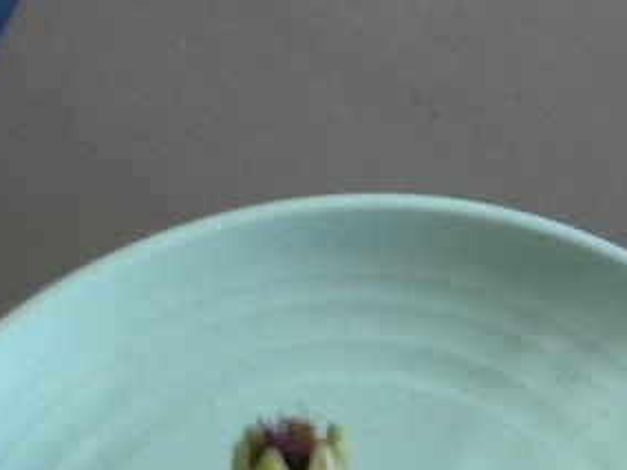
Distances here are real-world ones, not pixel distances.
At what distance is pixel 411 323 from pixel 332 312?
1.7 centimetres

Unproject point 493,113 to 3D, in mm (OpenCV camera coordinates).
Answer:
(39, -27, 228)

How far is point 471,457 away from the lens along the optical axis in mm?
220

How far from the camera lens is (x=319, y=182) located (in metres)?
0.221

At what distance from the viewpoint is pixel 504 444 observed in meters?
0.221

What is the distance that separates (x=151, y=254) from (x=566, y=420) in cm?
9.9

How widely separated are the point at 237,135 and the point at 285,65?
18mm

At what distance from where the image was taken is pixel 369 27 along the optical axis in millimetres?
223

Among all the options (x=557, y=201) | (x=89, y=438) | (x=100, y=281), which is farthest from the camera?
(x=557, y=201)

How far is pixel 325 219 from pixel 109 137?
0.175 ft

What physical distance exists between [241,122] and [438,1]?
51 millimetres

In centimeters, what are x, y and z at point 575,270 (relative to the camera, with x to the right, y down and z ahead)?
(5.1, 0.7, 20.4)

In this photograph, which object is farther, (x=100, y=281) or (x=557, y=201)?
(x=557, y=201)

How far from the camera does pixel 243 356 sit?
0.683ft

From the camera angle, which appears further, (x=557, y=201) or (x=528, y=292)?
(x=557, y=201)

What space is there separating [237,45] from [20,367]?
0.269 ft

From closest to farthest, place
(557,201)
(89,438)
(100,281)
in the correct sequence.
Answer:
(100,281) → (89,438) → (557,201)

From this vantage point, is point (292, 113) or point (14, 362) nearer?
point (14, 362)

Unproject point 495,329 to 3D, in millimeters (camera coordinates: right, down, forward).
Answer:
(38, 20, 216)

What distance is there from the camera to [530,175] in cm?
23.0

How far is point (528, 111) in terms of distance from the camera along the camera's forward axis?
0.753 ft

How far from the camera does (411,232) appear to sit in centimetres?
19.8

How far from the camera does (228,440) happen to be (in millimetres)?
210
